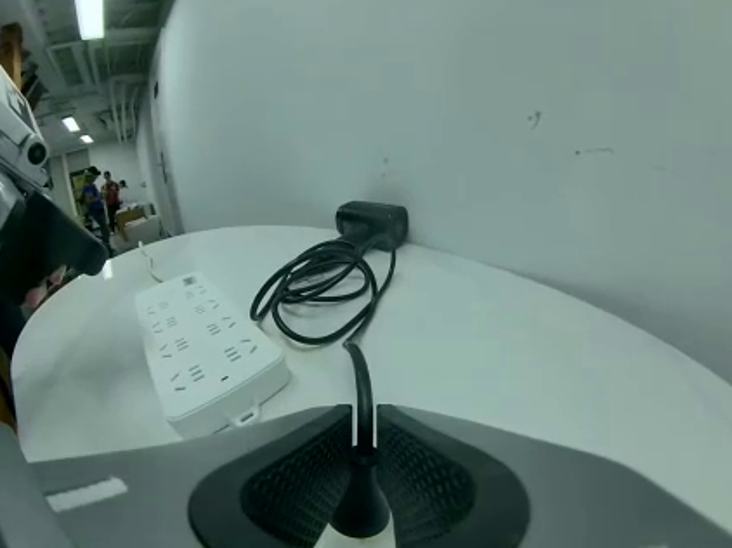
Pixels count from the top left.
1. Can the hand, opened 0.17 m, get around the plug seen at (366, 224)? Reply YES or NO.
YES
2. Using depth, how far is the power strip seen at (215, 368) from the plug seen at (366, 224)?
Roughly 0.316 m.
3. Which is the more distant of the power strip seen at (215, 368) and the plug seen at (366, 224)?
The plug lies farther out.
